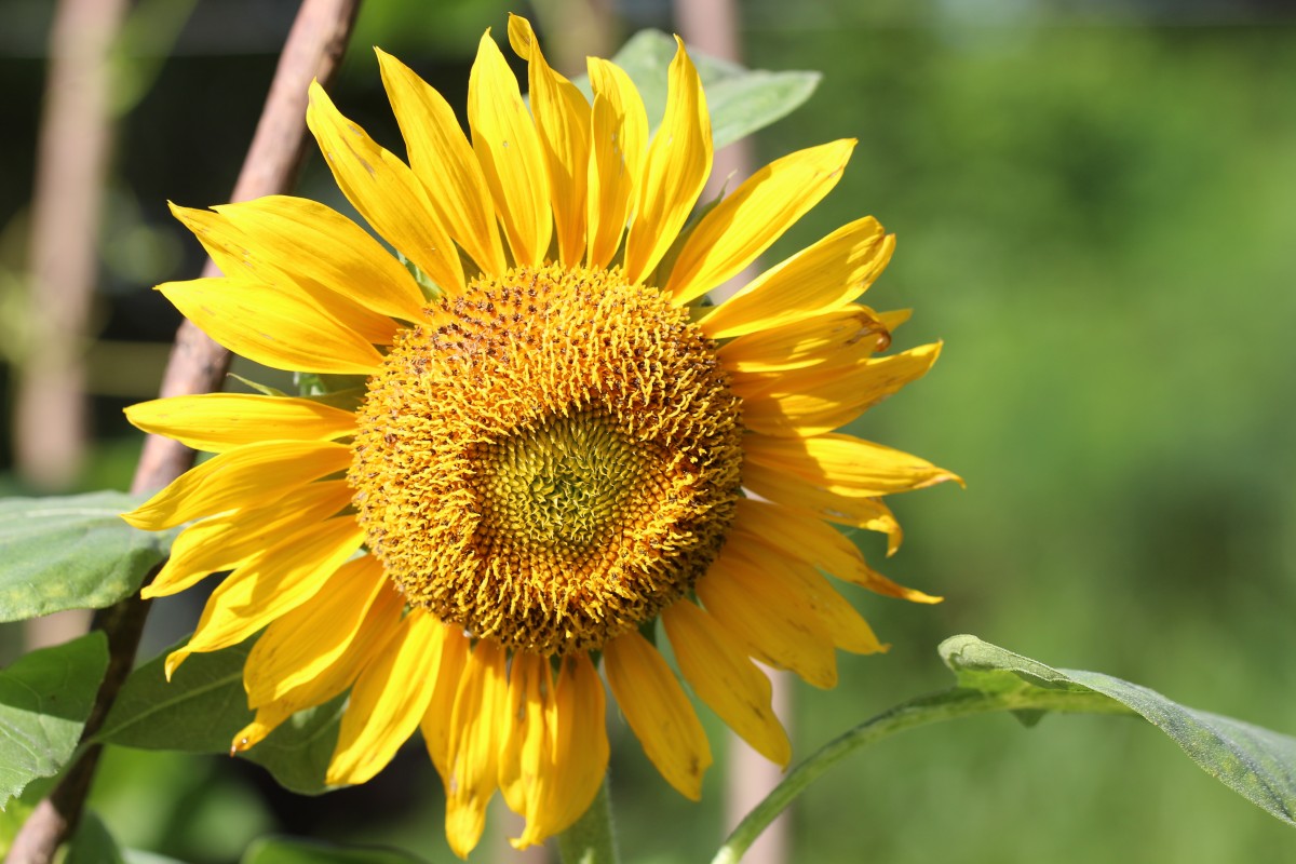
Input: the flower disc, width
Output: 0.099 metres.
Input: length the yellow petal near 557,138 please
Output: 0.065 metres.
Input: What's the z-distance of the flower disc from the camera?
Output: 0.566 metres.
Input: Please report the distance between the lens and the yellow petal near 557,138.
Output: 0.539 metres.
